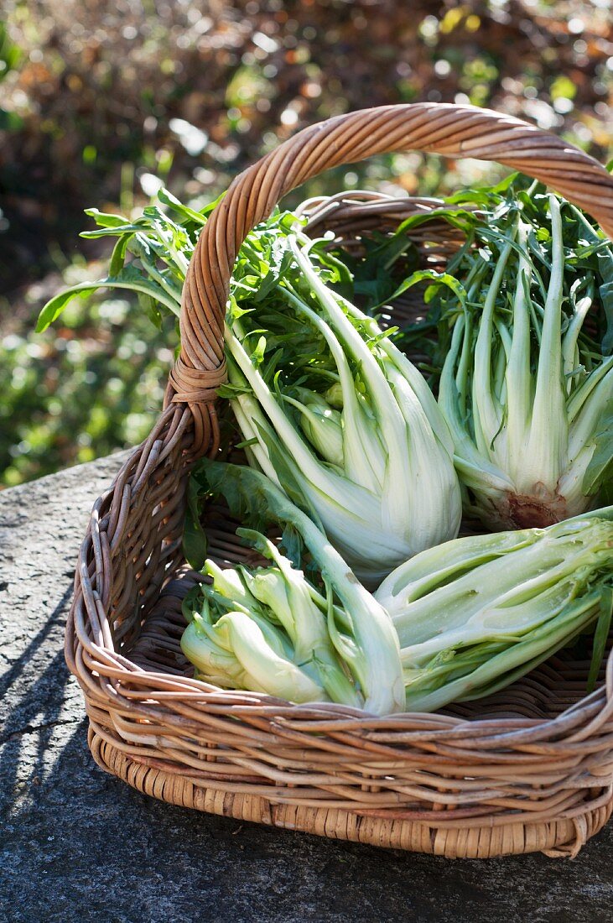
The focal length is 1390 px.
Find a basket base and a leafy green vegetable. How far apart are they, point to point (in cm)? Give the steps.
Basket base: pixel (358, 824), depth ≈ 82.5 cm
Leafy green vegetable: pixel (336, 406), depth ≈ 107.5 cm
Gap across the image ≈ 25.7 cm
Depth gap = 107.5 - 82.5 = 25.0 cm
Total distance = √(gap across the image² + depth gap²) = √(25.7² + 25.0²) = 35.9 cm
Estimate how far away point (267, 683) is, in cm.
86.6
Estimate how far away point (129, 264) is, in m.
1.123
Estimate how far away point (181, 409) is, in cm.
106.3
